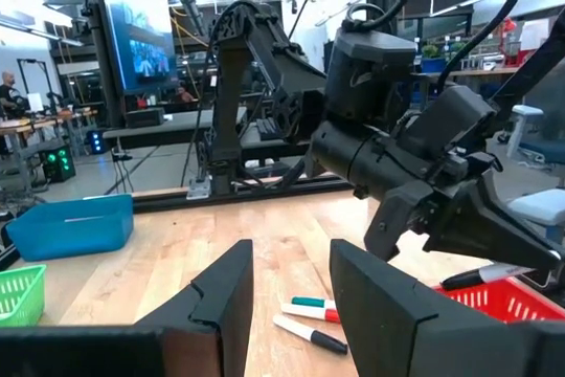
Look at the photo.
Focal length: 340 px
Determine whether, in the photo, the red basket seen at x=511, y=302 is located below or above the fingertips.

In the photo, the red basket seen at x=511, y=302 is below the fingertips.

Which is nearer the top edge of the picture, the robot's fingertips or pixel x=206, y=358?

The robot's fingertips are nearer the top of the picture than pixel x=206, y=358.

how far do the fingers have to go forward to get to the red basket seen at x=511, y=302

The red basket seen at x=511, y=302: 16.0 cm.

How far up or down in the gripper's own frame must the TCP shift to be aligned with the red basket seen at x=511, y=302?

Move 14.5 cm down.

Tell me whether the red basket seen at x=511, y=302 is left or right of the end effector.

Right, judging by the image.

